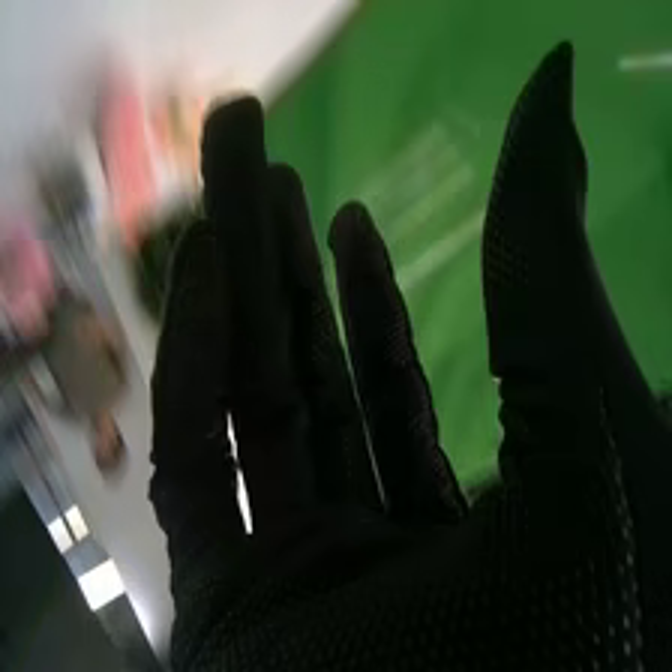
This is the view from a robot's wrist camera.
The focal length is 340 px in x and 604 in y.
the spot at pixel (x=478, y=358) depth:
4.5 feet
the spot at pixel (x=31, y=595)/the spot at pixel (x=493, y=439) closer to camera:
the spot at pixel (x=31, y=595)
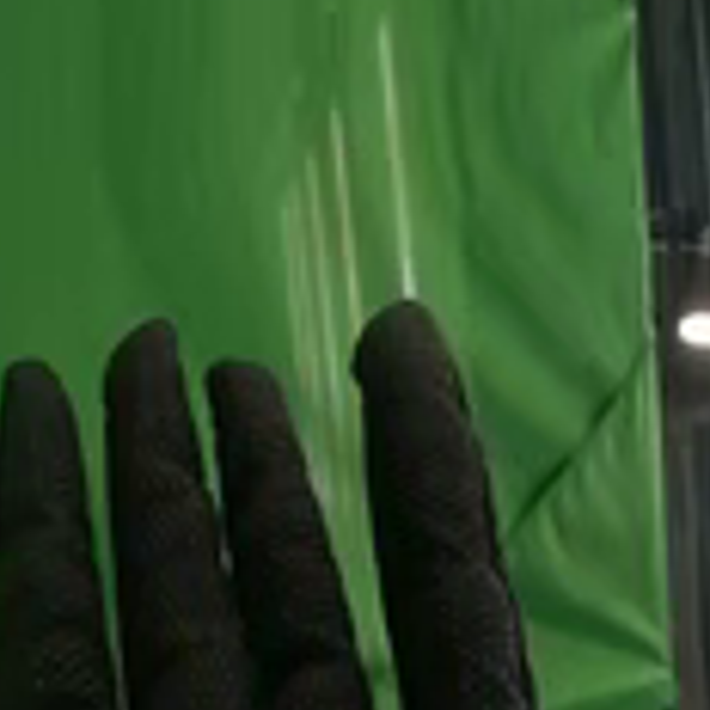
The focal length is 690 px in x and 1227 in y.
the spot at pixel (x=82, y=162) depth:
4.0 feet
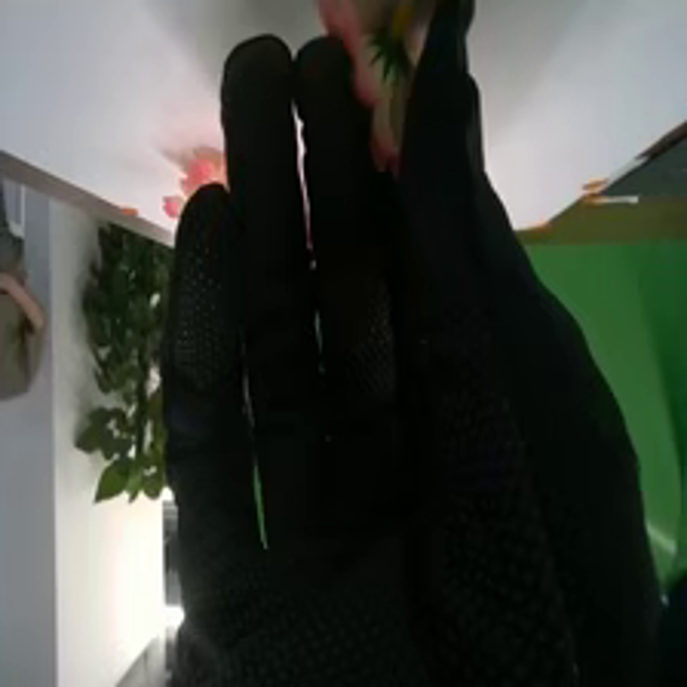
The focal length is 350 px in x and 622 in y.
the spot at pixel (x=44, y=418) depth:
7.2 feet
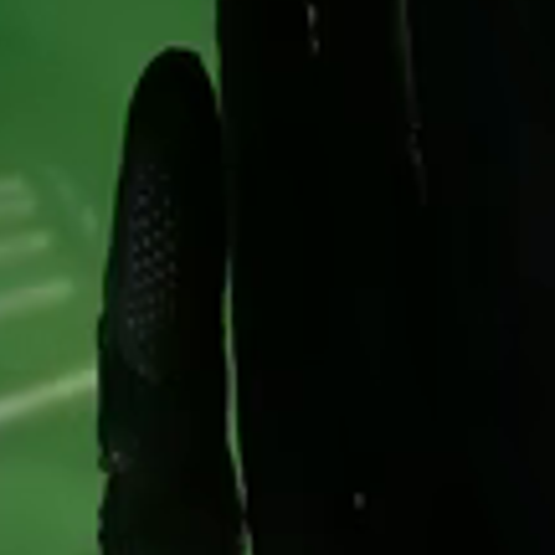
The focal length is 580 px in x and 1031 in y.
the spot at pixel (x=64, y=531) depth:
4.2 feet
